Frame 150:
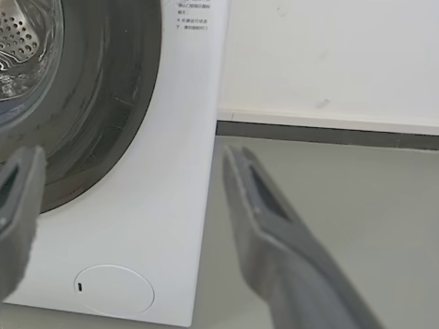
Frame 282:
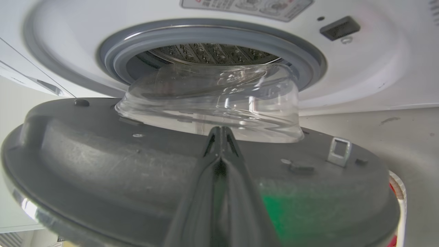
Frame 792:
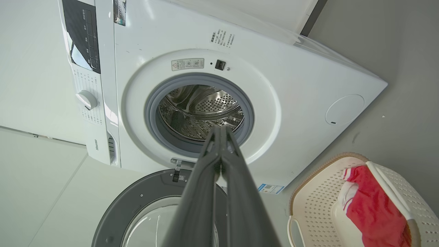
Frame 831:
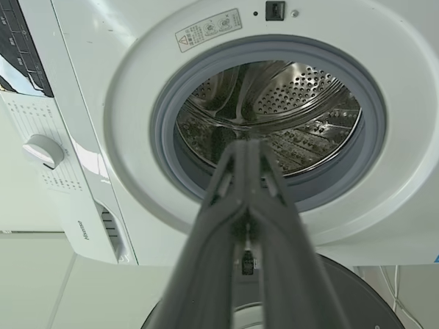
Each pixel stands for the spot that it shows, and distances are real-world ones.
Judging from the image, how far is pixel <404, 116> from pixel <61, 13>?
18.0 inches

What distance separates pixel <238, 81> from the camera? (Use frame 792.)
17.8 inches

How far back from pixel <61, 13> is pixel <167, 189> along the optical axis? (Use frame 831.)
8.3 inches

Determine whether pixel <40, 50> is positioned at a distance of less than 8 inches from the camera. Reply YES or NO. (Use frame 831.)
NO

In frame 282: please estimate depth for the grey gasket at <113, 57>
8.7 inches

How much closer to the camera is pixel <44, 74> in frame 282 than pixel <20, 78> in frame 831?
8.8 inches

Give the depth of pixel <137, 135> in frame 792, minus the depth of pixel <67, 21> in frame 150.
7.0 inches

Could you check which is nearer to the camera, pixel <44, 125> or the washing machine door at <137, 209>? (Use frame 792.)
the washing machine door at <137, 209>

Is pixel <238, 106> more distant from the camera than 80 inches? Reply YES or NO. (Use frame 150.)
NO

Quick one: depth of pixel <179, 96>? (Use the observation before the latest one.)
35.8 inches

